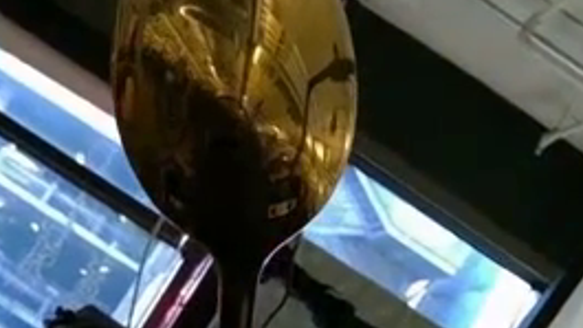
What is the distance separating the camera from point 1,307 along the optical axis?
2.85 m

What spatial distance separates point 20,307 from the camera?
113.12 inches

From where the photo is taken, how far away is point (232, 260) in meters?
0.10

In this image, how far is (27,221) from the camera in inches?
115.59

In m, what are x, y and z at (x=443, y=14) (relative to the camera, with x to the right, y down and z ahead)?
(0.644, -0.644, 3.400)

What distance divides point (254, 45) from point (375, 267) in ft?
11.03

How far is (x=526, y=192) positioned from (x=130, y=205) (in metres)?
1.89

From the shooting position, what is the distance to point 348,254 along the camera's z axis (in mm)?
3370

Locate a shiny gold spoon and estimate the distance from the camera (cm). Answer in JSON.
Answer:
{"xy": [240, 62], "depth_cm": 9.5}

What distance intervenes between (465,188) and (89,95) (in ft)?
5.89

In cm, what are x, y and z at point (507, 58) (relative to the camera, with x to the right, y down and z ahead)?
(93.6, -45.5, 346.6)

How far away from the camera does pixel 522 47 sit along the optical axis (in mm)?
3367

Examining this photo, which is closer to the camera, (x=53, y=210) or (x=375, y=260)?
(x=53, y=210)

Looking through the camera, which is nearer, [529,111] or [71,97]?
[71,97]

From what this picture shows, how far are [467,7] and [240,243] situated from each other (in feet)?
11.00

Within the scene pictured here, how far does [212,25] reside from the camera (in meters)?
0.10

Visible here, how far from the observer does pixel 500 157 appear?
11.886 feet
